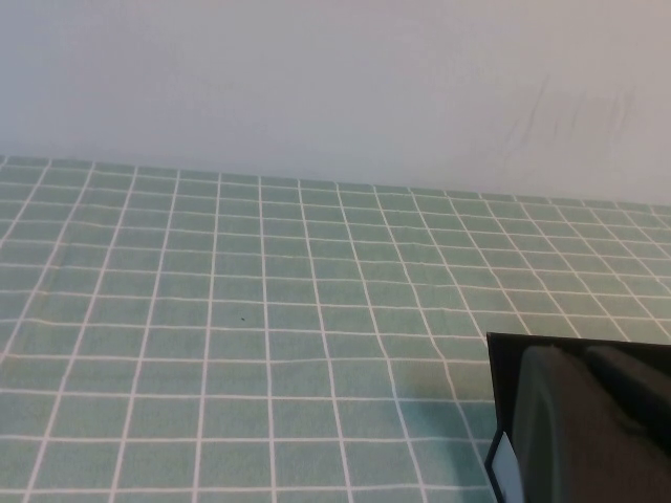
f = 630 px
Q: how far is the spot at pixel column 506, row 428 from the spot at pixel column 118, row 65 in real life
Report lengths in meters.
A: About 0.549 m, straight-line.
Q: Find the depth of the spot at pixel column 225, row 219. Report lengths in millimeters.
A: Around 684 mm.
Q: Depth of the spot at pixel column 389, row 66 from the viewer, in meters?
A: The depth is 0.717 m.
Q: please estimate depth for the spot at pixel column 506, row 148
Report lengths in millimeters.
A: Approximately 792 mm.
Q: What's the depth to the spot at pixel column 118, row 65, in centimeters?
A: The spot at pixel column 118, row 65 sits about 69.3 cm away.
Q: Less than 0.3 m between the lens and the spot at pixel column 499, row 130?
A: No
